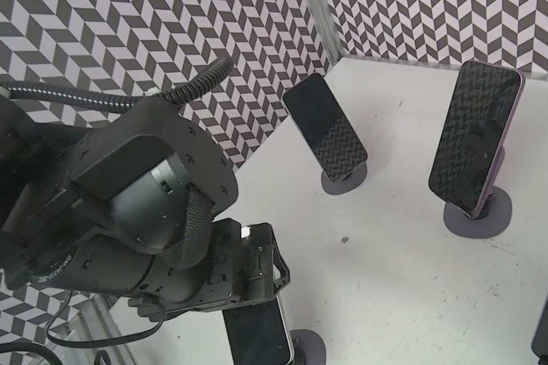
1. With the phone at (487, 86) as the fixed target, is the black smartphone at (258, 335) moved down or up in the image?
up
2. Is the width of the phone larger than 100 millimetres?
no
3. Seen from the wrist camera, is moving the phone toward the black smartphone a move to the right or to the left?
left
